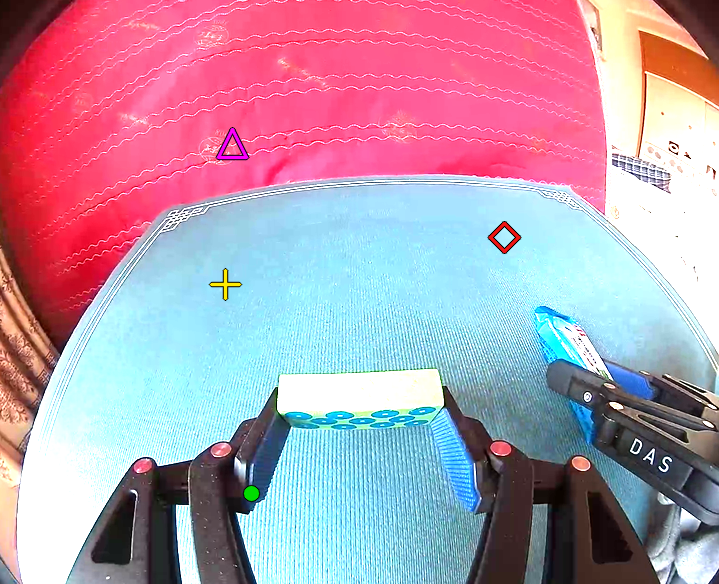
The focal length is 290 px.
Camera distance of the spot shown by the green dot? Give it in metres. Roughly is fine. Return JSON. {"answer_m": 0.06}
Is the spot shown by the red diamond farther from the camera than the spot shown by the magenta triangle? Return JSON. {"answer": false}
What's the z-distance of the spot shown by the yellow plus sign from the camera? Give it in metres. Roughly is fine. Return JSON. {"answer_m": 0.25}
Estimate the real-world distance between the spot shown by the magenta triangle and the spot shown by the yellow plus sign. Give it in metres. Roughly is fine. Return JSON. {"answer_m": 0.32}
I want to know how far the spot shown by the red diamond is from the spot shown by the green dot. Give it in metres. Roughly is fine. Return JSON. {"answer_m": 0.32}
